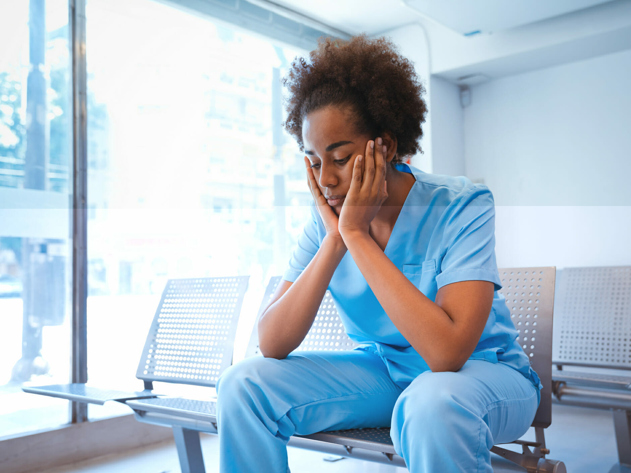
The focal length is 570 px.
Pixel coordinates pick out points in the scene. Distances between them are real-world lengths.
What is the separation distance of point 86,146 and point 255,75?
1.27 metres

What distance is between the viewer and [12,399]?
2453 millimetres

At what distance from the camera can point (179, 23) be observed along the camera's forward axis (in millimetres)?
3215

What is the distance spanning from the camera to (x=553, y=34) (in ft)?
11.0

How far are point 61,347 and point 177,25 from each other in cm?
182

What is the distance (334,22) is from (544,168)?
1738 millimetres

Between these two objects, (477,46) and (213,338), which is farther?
(477,46)

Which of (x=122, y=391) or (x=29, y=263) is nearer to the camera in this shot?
(x=122, y=391)

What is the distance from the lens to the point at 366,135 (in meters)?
1.27

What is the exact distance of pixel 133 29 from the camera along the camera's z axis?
300 centimetres

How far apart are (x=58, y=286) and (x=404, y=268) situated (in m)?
1.91

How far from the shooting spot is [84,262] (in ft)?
8.77

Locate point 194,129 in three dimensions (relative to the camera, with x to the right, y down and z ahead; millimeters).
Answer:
(-679, -603, 3233)

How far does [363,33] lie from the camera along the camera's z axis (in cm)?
148

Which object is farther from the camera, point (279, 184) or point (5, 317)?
point (279, 184)

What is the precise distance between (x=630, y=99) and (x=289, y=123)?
2.83 metres

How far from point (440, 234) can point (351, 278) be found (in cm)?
24

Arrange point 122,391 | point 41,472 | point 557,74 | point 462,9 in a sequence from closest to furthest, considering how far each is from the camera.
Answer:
point 122,391
point 41,472
point 462,9
point 557,74

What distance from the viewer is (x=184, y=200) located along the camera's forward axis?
3146 millimetres

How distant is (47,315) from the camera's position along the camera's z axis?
8.47 ft

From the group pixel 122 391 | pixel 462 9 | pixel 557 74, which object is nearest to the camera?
pixel 122 391

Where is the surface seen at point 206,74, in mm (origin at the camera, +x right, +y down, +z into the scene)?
(-631, -941, 3326)

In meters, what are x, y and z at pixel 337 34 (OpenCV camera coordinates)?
(0.16, -1.44, 4.08)
